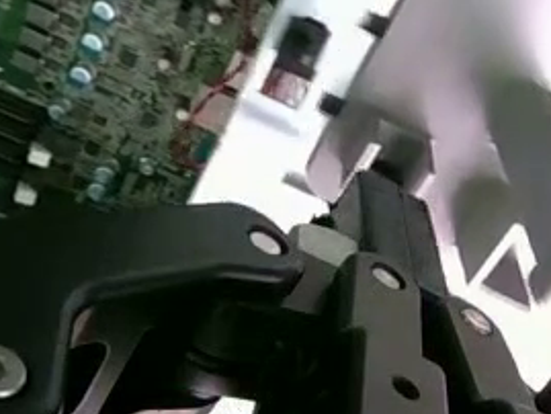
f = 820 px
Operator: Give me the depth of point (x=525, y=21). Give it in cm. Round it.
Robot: 33 cm.
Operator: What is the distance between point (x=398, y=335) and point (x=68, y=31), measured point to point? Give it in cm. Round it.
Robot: 27 cm.
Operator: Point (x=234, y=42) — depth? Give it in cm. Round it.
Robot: 33 cm.
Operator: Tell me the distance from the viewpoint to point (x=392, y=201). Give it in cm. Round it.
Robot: 15 cm.
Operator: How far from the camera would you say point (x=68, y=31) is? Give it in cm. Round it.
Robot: 34 cm.
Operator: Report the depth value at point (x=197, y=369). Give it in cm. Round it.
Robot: 11 cm.
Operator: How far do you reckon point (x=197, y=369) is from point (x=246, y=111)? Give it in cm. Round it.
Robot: 9 cm.
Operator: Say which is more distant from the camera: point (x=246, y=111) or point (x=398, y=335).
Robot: Point (x=246, y=111).
